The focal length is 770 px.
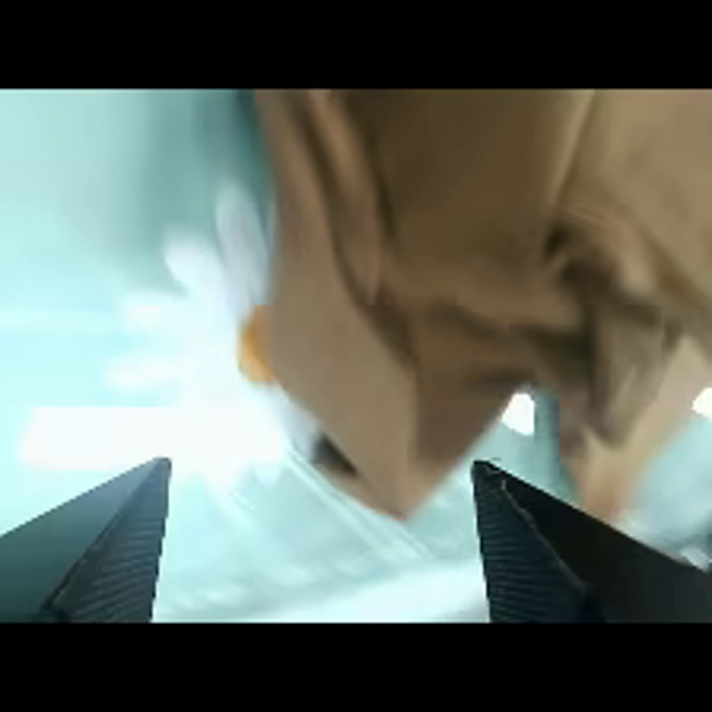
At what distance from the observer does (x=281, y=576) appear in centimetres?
31.2

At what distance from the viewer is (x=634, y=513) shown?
569mm

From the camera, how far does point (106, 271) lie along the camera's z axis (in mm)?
198

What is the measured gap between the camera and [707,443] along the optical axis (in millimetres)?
590

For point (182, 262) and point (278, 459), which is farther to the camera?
point (278, 459)

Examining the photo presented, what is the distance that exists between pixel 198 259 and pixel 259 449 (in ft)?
0.261

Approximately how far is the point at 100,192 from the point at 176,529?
0.397 feet

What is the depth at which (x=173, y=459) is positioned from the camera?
0.242m

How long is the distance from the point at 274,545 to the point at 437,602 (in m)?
0.154

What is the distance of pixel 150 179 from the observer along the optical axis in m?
0.195

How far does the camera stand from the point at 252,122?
8.08 inches

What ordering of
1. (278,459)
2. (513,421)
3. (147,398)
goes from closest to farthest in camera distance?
(147,398), (278,459), (513,421)

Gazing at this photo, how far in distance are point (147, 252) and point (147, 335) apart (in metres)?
0.024

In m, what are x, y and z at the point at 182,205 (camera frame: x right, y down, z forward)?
(-0.040, -0.044, 0.204)

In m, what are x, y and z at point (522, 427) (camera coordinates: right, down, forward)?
(0.095, 0.029, 0.379)

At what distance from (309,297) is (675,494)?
0.485 meters

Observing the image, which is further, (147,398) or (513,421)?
(513,421)

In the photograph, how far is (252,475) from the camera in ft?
0.885

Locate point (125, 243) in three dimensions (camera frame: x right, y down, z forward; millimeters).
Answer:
(-53, -32, 198)

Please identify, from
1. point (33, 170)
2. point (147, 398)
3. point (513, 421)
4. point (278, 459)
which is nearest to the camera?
point (33, 170)

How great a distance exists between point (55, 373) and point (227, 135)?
7.8cm

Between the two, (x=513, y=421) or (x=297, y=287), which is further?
(x=513, y=421)

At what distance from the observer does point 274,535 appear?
295 millimetres
